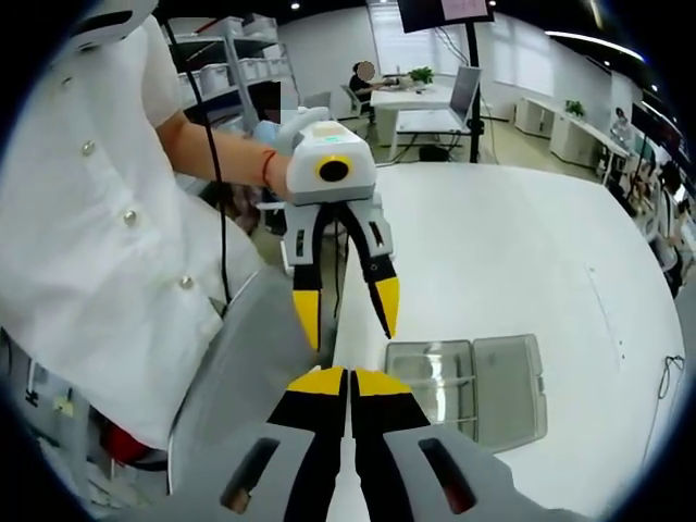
Of the two, the surface at 377,94 and the surface at 535,171, the one nearest the camera is the surface at 535,171.
The surface at 298,282 is at a depth of 18.6 centimetres.
Along the camera's viewing axis, the surface at 484,175 is 59.3 centimetres out.
In terms of distance to the camera, between the surface at 520,350 and the surface at 418,169 the larger belongs to the surface at 418,169.
The surface at 461,402 lies at roughly 24.3 centimetres from the camera.
